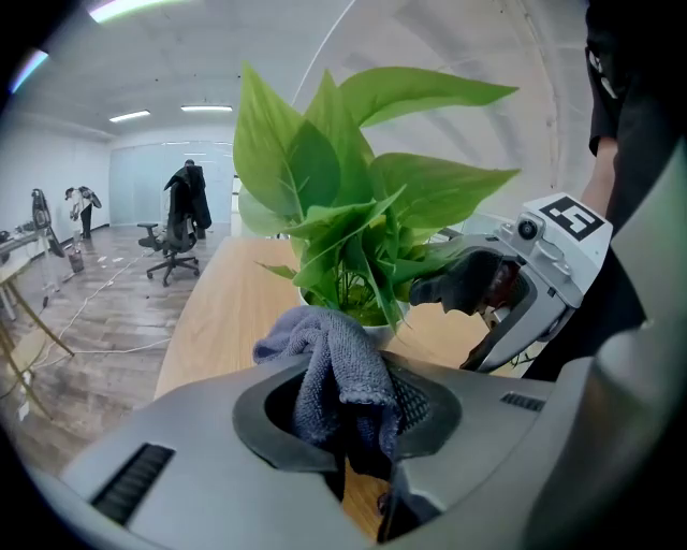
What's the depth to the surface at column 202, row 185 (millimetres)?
1181
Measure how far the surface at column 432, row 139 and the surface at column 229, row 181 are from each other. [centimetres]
588.0
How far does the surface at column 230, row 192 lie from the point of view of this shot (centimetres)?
372.5
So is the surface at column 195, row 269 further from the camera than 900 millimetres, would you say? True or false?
True.
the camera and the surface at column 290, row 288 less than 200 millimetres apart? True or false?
False.
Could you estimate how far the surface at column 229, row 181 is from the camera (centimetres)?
358.2
